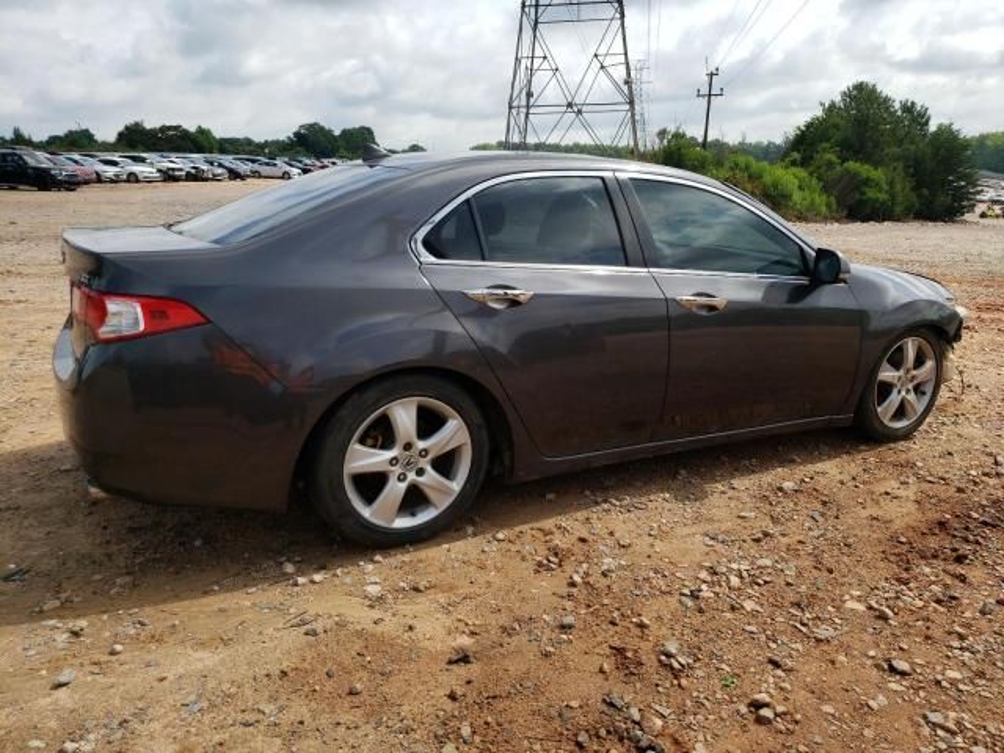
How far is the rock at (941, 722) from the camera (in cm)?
242.6
